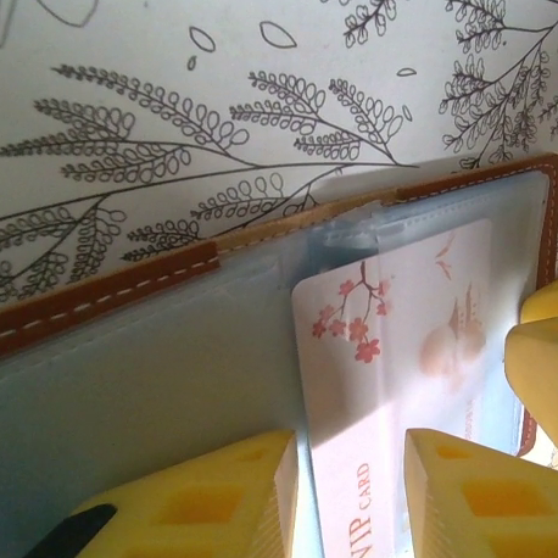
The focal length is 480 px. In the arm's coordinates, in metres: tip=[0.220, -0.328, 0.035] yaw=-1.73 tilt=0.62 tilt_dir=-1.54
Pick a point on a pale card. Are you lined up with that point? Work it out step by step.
Pale card: at (400, 336)
Going straight down, the gripper lands at: (332, 431)
Gap right in the picture ≈ 0.019 m
Gap up in the picture ≈ 0.016 m
Picture right, in the arm's axes = (cos(yaw), sin(yaw)) = (cos(-1.73), sin(-1.73)) = (-0.159, -0.987)
Picture up, in the arm's axes = (-sin(yaw), cos(yaw)) = (0.987, -0.159)
Move = gap right * picture right + gap up * picture up = 0.019 * (-0.159, -0.987) + 0.016 * (0.987, -0.159) = (0.013, -0.021) m
Goal = tip + move = (0.220, -0.328) + (0.013, -0.021) = (0.233, -0.349) m
Length of the move = sqrt(0.013^2 + (-0.021)^2) = 0.025 m
Lined up (within 0.02 m)? 0.025 >= 0.02, so no
